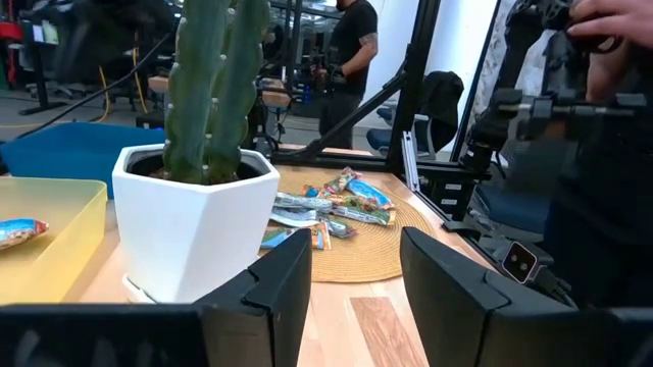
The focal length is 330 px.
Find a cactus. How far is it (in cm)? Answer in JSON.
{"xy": [222, 24], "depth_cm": 24.1}
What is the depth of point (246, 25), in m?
0.254
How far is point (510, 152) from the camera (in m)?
2.179
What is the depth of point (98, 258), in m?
0.377
